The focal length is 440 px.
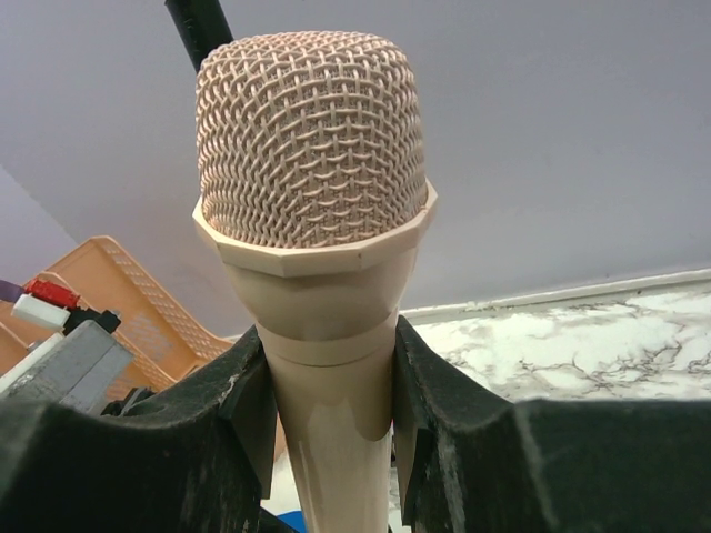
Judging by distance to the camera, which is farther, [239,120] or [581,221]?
[581,221]

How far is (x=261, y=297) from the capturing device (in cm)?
8.7

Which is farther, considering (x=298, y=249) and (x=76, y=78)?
(x=76, y=78)

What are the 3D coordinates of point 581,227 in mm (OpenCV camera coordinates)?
(251, -48, 487)

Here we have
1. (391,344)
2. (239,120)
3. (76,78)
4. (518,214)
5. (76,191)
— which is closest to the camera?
(239,120)

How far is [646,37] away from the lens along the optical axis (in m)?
0.363

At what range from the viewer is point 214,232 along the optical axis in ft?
0.278

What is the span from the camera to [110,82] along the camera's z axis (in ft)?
1.748

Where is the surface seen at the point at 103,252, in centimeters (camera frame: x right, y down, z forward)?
(-38.4, -2.6, 64.9)

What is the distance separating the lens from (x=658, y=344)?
421mm

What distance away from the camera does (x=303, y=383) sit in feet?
0.343

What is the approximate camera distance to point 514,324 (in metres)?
0.523

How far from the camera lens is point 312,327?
0.302 ft

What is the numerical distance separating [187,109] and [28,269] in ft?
1.339

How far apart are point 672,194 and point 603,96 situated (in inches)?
5.17

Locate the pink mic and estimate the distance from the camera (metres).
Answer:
(317, 222), 0.078 metres

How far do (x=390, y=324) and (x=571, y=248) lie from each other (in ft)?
1.547

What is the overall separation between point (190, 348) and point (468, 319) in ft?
1.543
